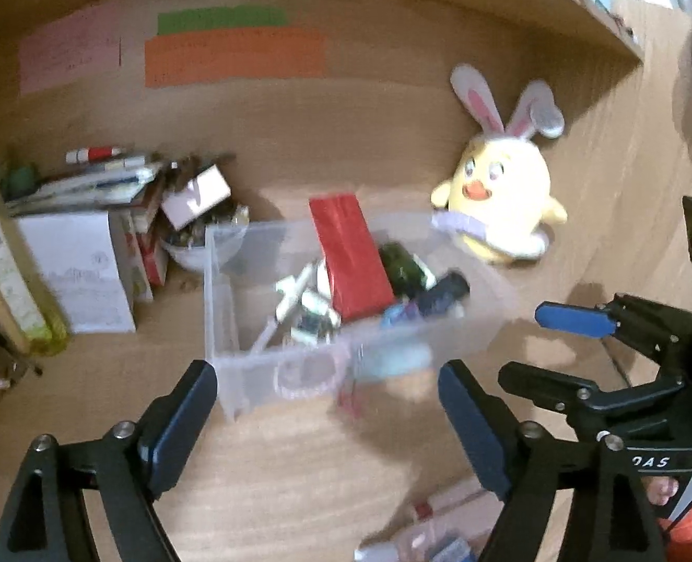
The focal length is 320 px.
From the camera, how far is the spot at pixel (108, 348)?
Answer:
It's roughly 25 centimetres from the lens.
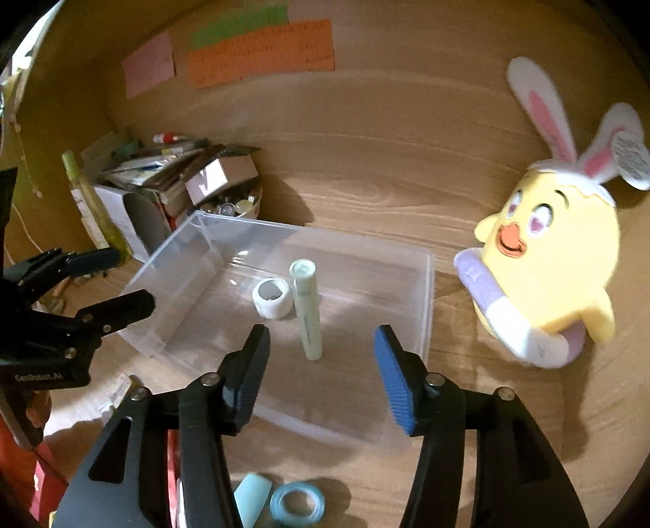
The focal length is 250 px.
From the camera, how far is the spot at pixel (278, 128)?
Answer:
It's roughly 27 centimetres from the lens.
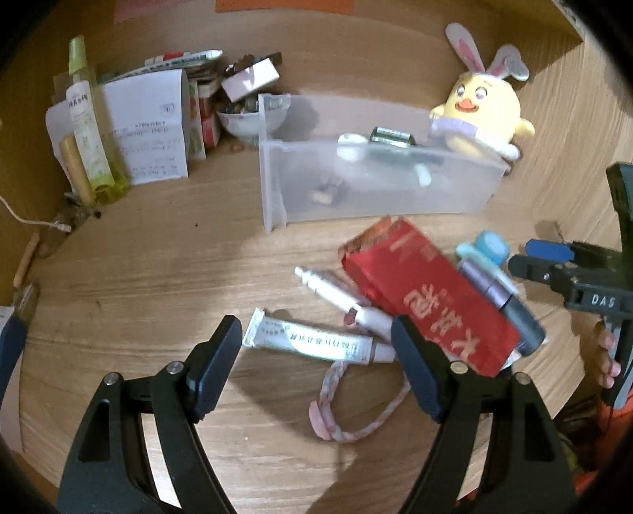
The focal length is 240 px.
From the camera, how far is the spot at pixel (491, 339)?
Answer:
It's roughly 11 centimetres from the lens.
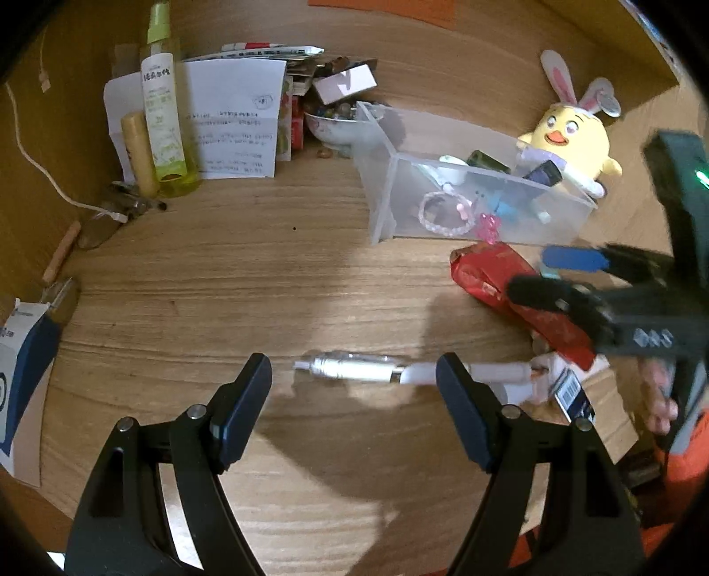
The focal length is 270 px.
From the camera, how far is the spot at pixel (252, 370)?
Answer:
It's roughly 9 centimetres from the lens.
